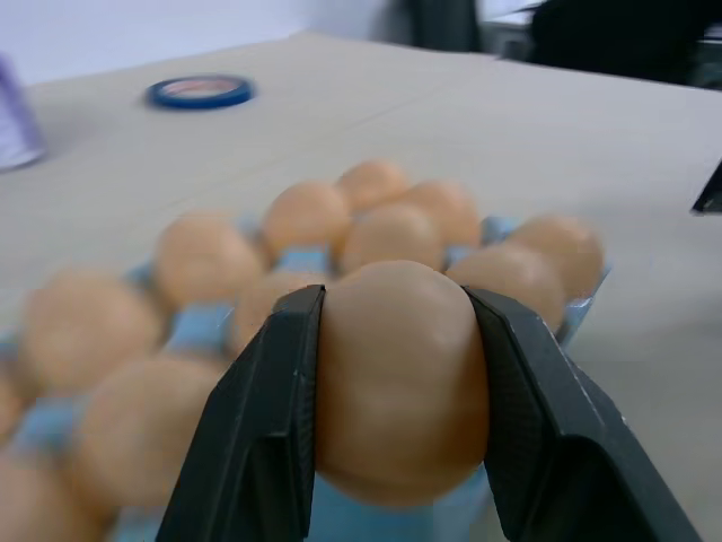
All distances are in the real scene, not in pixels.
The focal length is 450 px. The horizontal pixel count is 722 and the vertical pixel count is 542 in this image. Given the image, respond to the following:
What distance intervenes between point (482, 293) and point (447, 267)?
98 millimetres

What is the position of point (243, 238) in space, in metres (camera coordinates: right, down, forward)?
(-0.048, -0.014, 0.183)

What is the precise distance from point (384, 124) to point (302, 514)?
0.43m

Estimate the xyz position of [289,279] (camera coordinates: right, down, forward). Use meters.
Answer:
(-0.028, 0.003, 0.172)

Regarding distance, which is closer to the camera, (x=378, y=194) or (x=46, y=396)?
(x=46, y=396)

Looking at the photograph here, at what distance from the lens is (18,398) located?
127 millimetres

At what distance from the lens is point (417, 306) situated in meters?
0.08

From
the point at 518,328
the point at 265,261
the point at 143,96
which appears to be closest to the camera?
the point at 518,328

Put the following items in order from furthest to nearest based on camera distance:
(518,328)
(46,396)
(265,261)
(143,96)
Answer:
1. (143,96)
2. (265,261)
3. (46,396)
4. (518,328)

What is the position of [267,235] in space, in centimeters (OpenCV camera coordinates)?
(-3.9, -1.6, 18.6)

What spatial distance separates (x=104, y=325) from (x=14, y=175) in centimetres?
31.4

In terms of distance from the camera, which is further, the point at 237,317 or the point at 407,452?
the point at 237,317

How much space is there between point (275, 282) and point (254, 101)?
0.42 m

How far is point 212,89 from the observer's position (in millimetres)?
525

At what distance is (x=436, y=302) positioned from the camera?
3.30 inches

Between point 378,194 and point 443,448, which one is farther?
point 378,194

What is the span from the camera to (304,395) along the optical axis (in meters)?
0.07

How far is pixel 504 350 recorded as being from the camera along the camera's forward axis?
2.89 inches

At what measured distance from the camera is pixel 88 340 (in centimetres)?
13.6

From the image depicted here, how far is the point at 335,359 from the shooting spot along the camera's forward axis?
0.08 meters

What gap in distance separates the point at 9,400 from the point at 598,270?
197mm

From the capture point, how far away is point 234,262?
170 mm

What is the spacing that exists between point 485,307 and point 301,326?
0.04m
